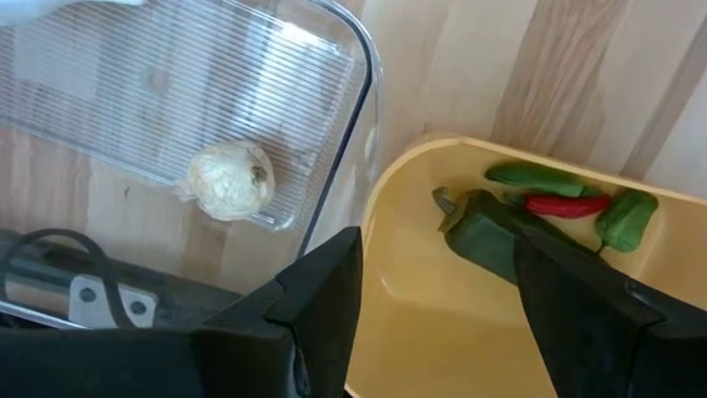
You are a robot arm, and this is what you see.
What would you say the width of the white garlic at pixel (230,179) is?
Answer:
about 4.5 centimeters
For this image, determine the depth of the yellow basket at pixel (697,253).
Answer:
about 23.1 centimeters
